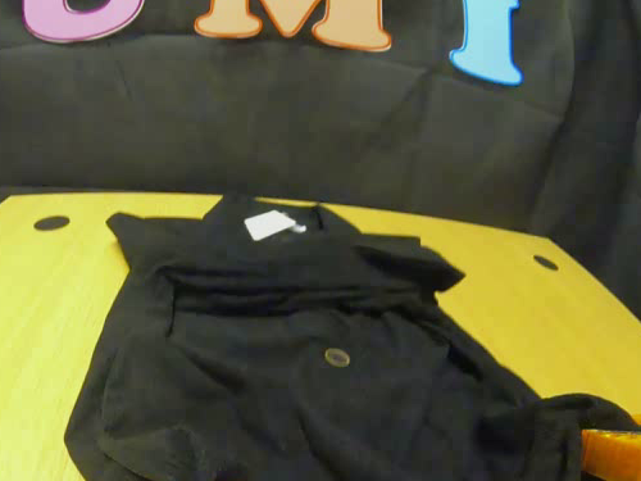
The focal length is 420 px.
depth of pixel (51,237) 16.7 inches.
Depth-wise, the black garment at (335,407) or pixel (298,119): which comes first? The black garment at (335,407).
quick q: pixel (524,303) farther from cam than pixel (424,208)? Nope.
